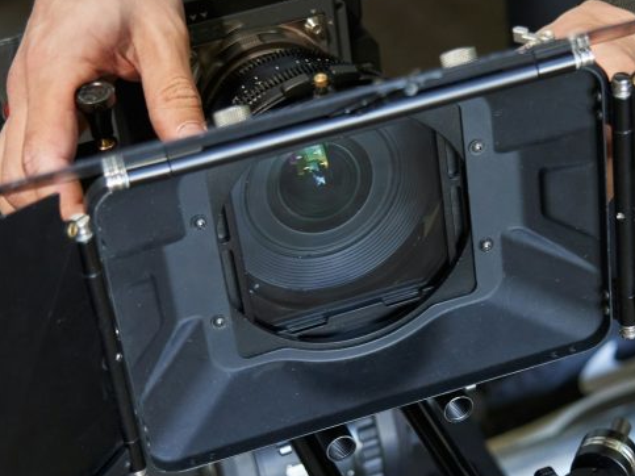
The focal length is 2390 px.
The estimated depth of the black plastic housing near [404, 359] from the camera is 1.008m.
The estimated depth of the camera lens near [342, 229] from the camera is 0.992m.
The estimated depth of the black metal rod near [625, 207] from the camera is 0.981m.
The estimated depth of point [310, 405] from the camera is 0.997m.
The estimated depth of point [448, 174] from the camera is 0.978m.
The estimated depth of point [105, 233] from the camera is 0.909m.
